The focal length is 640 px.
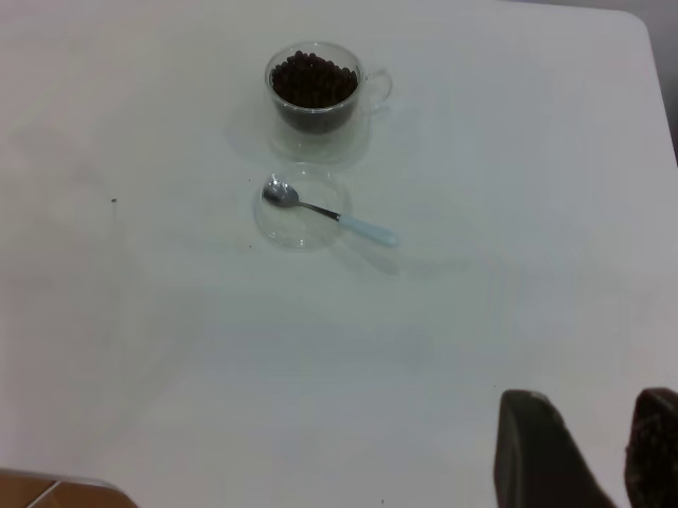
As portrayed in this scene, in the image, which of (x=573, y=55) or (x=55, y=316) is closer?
(x=55, y=316)

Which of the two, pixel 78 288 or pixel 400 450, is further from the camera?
pixel 78 288

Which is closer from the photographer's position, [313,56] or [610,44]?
[313,56]

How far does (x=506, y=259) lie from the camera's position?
54.7 cm

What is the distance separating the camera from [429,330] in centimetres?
51.2

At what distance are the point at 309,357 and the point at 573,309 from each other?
8.48 inches

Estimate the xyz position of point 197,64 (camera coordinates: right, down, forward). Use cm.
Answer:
(-14.1, -20.4, 67.5)

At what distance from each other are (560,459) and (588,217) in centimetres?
51.4

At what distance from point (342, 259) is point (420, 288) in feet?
0.23

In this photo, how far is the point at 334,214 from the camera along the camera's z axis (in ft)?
1.87

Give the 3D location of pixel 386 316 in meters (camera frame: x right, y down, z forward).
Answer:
(0.043, 0.046, 0.518)

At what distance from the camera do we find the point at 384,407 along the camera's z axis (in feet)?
1.57

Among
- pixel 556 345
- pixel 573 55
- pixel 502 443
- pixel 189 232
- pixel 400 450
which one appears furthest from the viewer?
pixel 573 55

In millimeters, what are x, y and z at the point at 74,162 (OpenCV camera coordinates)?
(-240, -91, 604)

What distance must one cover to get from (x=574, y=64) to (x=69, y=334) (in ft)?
1.81

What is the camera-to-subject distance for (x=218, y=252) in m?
0.55

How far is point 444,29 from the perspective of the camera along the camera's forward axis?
0.70m

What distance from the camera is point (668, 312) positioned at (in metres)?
0.52

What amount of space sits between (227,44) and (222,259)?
270mm

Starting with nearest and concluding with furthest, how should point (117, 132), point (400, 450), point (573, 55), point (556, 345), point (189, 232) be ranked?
point (400, 450), point (556, 345), point (189, 232), point (117, 132), point (573, 55)

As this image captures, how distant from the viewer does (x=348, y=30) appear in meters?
0.70

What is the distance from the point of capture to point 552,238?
21.97 inches

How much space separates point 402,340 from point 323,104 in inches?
8.45
